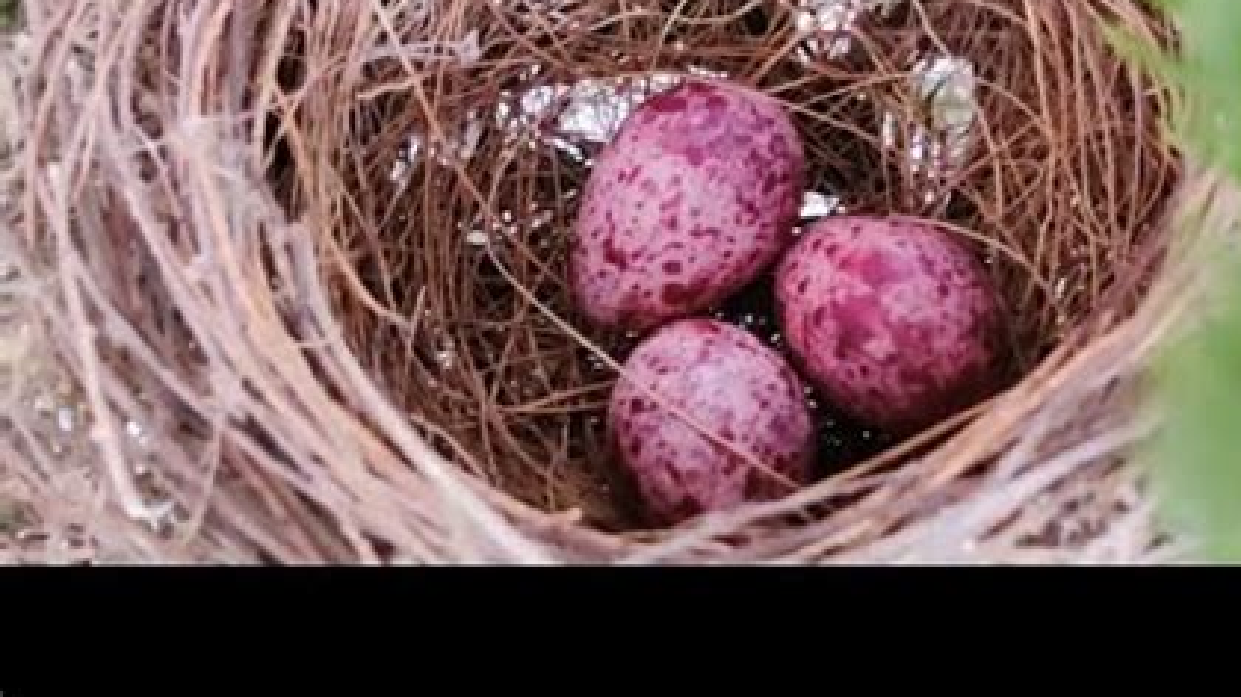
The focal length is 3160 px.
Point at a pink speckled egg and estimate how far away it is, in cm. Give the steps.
Location: (686, 205)
Opposite edges: (589, 317), (775, 101)
Span in pixels = √((775 − 589)² + (317 − 101)²) = 285 px
Physical span ≈ 2.1 cm
Distance from the camera = focal length × physical span ÷ span in pixels = 3160 × 2.1 ÷ 285 = 23.3 cm
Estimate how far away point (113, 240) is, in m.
0.20
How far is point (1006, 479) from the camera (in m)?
0.19
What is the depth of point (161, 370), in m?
0.20
